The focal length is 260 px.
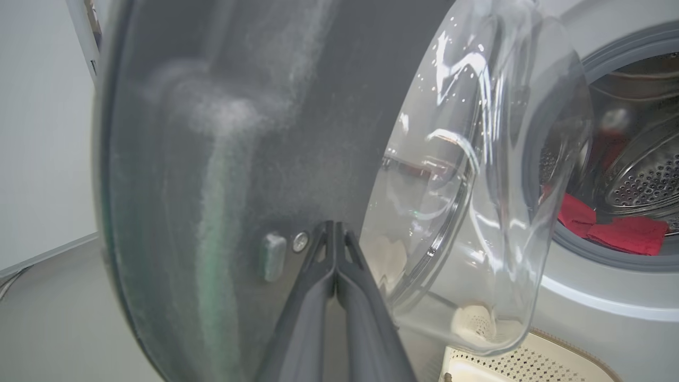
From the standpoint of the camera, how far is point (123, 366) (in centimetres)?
45.8

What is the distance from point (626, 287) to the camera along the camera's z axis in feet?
1.274

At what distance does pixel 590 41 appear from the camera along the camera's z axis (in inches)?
11.63

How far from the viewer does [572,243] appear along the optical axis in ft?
1.353

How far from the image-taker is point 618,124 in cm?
35.5
